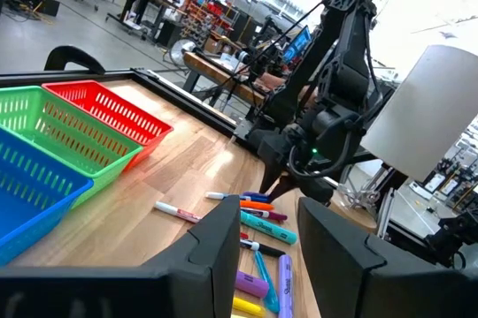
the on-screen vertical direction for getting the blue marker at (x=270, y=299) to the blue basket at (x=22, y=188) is up
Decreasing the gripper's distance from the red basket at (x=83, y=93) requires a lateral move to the left.
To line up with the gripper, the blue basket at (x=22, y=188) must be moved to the right in this image.
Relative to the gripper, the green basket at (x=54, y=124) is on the left.
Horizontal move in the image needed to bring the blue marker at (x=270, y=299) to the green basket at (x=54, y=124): left.
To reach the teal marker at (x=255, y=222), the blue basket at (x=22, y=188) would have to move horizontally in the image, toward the right.
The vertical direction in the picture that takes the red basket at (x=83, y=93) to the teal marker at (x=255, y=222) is down.
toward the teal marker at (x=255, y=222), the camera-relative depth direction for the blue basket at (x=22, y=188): farther
